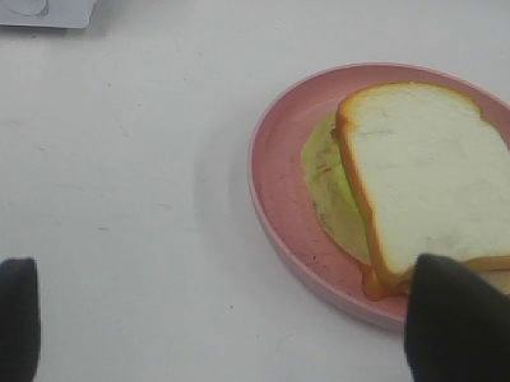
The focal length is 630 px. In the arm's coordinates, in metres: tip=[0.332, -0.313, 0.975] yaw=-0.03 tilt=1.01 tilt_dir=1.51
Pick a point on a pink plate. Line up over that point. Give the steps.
Pink plate: at (269, 181)
Where the gripper would land: below the image
Error right in the image: about 0.049 m
Error up in the image: about 0.186 m
Image right, in the arm's axes = (cos(yaw), sin(yaw)) = (cos(-0.03), sin(-0.03)) = (1.000, -0.030)
Image up, in the arm's axes = (-sin(yaw), cos(yaw)) = (0.030, 1.000)
Move = error right * image right + error up * image up = 0.049 * (1.000, -0.030) + 0.186 * (0.030, 1.000) = (0.055, 0.185) m
New position = tip + move = (0.332, -0.313) + (0.055, 0.185) = (0.387, -0.128) m
Length of the move = sqrt(0.055^2 + 0.185^2) = 0.193 m
Lined up before the move (within 0.02 m)? 0.193 >= 0.02, so no
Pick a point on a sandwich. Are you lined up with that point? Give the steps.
Sandwich: at (441, 181)
Where the gripper would land: below the image
Error right in the image: about 0.145 m
Error up in the image: about 0.158 m
Image right, in the arm's axes = (cos(yaw), sin(yaw)) = (cos(-0.03), sin(-0.03)) = (1.000, -0.030)
Image up, in the arm's axes = (-sin(yaw), cos(yaw)) = (0.030, 1.000)
Move = error right * image right + error up * image up = 0.145 * (1.000, -0.030) + 0.158 * (0.030, 1.000) = (0.150, 0.154) m
New position = tip + move = (0.332, -0.313) + (0.150, 0.154) = (0.482, -0.159) m
Length of the move = sqrt(0.150^2 + 0.154^2) = 0.215 m
Lined up (within 0.02 m)? 0.215 >= 0.02, so no
